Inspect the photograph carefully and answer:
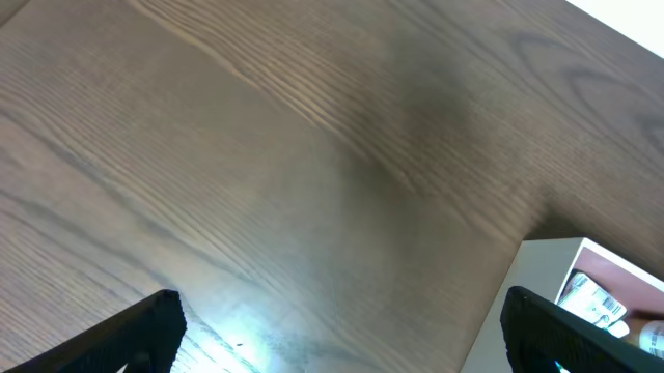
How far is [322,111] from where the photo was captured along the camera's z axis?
15.69 inches

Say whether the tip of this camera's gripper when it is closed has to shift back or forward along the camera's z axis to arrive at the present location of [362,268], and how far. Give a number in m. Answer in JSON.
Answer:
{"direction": "forward", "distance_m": 0.273}

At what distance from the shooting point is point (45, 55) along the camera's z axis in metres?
0.39

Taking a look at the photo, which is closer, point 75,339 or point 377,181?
point 75,339

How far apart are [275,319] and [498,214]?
277 mm

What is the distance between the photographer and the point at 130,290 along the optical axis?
0.35m

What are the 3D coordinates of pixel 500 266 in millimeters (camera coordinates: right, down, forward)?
(188, 90, 380)

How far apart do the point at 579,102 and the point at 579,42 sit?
0.281 ft

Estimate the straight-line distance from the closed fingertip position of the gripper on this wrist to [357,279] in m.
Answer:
0.28

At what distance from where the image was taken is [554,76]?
0.43 m

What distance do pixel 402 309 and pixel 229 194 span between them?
22.6cm

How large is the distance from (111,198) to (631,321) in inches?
23.08

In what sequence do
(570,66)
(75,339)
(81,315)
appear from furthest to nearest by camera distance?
(570,66), (81,315), (75,339)

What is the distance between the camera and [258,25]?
414 mm

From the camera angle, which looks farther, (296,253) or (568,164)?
(568,164)

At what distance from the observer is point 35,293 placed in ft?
1.11

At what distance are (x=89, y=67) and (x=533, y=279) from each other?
537mm

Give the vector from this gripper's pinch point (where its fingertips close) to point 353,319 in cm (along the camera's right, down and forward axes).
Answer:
(2.1, 10.7, 26.2)

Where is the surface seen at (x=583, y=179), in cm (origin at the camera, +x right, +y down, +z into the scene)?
(30.4, -0.9, 40.7)

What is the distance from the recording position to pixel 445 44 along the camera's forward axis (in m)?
0.43

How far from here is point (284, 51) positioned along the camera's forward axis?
410 millimetres

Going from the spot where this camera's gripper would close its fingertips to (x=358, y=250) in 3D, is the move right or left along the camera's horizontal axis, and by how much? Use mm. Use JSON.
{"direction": "right", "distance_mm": 27}

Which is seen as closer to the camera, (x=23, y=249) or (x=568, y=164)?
(x=23, y=249)

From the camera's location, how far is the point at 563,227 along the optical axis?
39.4 cm

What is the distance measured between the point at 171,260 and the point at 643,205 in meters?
0.56

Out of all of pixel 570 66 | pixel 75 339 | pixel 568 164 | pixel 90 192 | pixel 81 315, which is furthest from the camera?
pixel 570 66

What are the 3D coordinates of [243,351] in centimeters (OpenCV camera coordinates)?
(-9.4, 16.9, 34.4)
